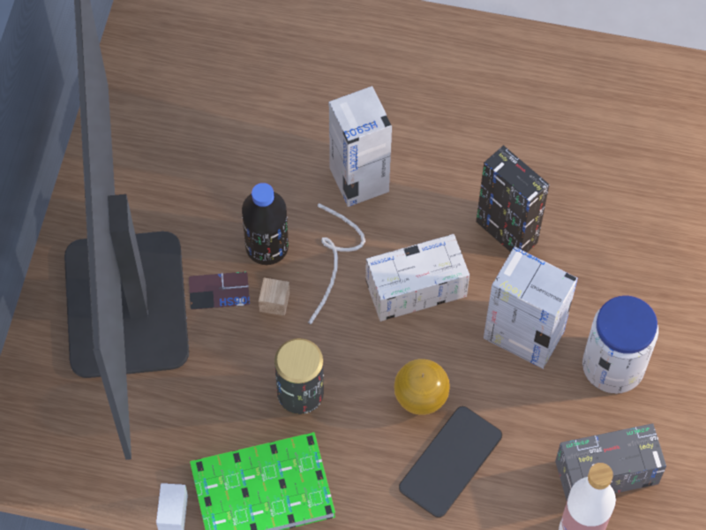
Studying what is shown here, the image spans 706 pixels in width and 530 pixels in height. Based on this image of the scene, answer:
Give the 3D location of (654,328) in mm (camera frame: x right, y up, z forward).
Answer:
(408, -85, 2564)

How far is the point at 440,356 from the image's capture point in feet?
8.881

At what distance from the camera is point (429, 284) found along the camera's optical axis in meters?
2.676

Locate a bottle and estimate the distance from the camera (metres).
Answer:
[589, 501], 2.430 metres

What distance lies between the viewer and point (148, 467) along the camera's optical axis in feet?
8.630

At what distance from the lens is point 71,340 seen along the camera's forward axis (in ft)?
8.874

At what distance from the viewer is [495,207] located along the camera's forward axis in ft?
8.901

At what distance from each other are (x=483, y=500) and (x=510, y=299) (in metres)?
0.283

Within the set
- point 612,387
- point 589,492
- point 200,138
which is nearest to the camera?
point 589,492

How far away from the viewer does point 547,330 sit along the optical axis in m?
2.588

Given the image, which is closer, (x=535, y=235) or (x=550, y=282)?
(x=550, y=282)

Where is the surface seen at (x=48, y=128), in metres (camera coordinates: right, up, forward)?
(-0.439, 0.197, 2.735)

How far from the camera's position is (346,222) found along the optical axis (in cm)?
279.9

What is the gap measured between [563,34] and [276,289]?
2.081 ft

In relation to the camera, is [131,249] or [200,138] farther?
[200,138]

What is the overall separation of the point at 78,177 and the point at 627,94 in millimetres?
843

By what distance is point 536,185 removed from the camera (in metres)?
2.625

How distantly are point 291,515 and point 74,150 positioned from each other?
26.47 inches
